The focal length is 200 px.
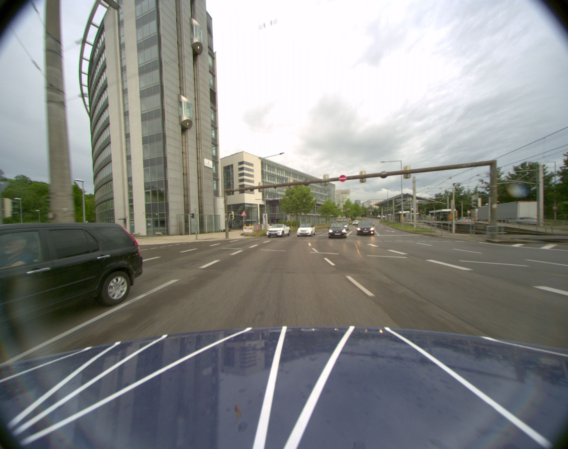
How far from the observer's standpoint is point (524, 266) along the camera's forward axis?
21.6 ft

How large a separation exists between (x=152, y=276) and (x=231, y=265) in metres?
2.70

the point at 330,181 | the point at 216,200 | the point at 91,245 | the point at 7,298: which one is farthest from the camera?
the point at 216,200

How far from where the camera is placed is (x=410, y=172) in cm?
1496

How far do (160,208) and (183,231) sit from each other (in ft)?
16.4

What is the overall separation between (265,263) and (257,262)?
0.36 meters

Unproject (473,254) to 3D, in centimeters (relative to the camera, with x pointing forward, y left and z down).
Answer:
(879, -831, 124)

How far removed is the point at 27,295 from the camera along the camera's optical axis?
103 inches

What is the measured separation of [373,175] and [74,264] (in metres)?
17.1

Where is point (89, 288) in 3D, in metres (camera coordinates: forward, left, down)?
(3.49, 3.42, 1.07)

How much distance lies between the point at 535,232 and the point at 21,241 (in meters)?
33.2

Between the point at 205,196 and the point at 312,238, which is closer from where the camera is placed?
the point at 312,238

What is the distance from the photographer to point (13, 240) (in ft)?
9.03

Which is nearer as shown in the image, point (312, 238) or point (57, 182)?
point (57, 182)

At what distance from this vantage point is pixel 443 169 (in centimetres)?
1426

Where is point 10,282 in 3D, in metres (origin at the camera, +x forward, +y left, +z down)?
(2.54, 3.49, 0.71)

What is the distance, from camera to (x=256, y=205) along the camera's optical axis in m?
64.9

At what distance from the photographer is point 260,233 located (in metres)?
25.1

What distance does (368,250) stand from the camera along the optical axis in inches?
440

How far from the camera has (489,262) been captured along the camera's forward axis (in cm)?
724

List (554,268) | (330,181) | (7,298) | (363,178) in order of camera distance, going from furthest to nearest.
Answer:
(330,181) → (363,178) → (554,268) → (7,298)

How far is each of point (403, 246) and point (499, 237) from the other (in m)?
8.59

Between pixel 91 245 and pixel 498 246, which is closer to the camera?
pixel 91 245
